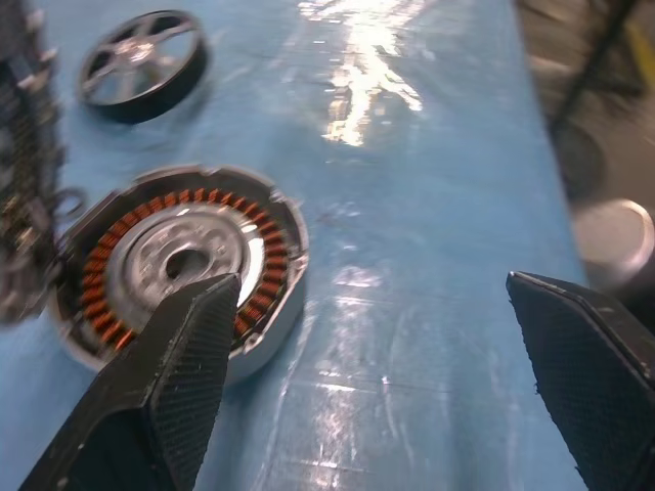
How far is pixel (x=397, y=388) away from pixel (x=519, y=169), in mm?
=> It comes to 148 mm.
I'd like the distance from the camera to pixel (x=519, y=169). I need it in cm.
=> Roughly 23.0 cm.
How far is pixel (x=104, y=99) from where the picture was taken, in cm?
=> Somewhere near 23.7 cm.
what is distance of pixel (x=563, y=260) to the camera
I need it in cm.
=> Close to 19.3 cm.
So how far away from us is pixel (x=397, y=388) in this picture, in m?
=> Roughly 0.158 m.
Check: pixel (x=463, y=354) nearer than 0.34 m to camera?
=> yes
